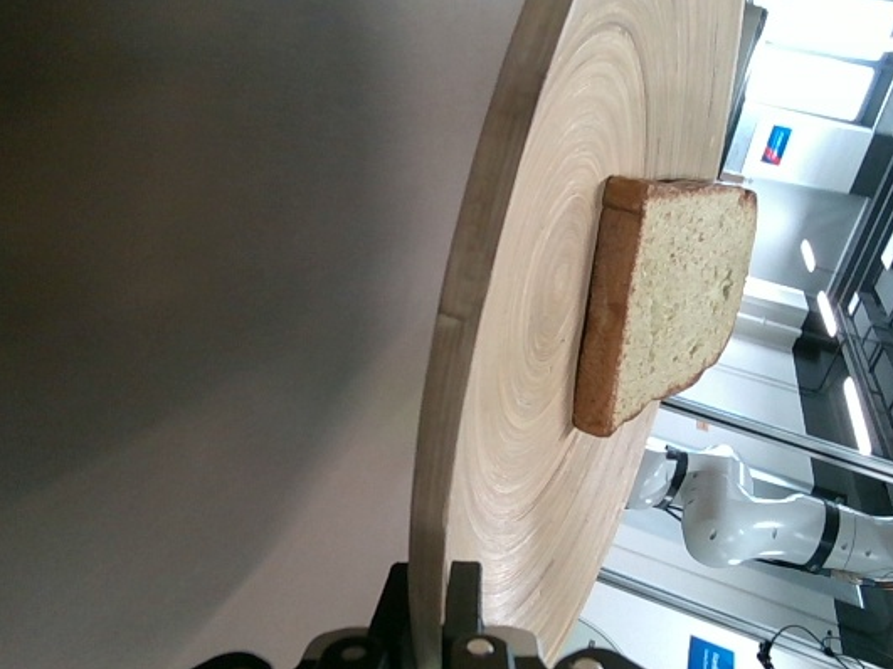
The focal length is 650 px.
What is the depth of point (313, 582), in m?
0.403
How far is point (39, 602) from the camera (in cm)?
19.6
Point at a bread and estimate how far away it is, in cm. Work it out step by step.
Position in the image: (671, 305)
Edge pixels: (650, 402), (684, 181)
Span in pixels = √((684 - 650)² + (402 - 181)²) = 224 px
True span ≈ 9.0 cm
Depth = focal length · true span / span in pixels = 650 · 9.0 / 224 = 26.1 cm
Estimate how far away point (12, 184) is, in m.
0.151
